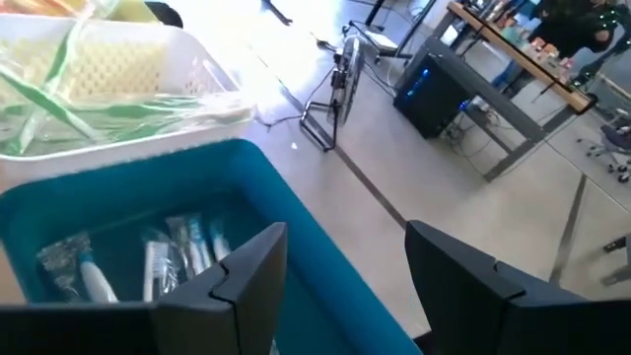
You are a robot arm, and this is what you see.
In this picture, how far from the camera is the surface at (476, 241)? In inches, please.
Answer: It's roughly 82.1 inches from the lens.
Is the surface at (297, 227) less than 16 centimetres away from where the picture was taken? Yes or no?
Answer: no
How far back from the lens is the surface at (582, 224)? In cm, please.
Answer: 301.9 centimetres or so.
